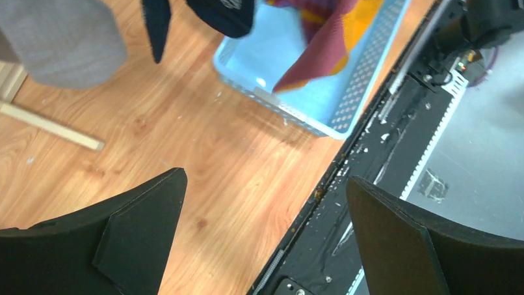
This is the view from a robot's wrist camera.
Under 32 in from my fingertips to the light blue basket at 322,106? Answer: yep
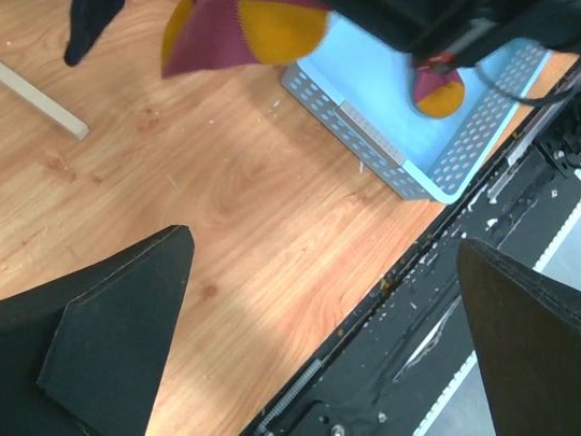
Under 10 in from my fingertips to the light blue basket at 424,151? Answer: nope
